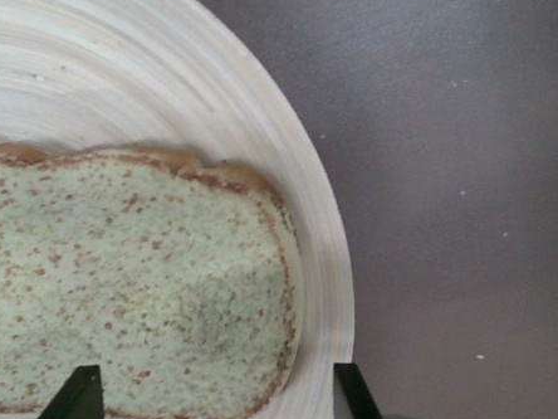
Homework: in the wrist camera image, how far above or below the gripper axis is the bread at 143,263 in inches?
up by 1.4 in
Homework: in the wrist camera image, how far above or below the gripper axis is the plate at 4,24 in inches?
up by 4.8 in
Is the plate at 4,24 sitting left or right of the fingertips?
left
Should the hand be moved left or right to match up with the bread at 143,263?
left
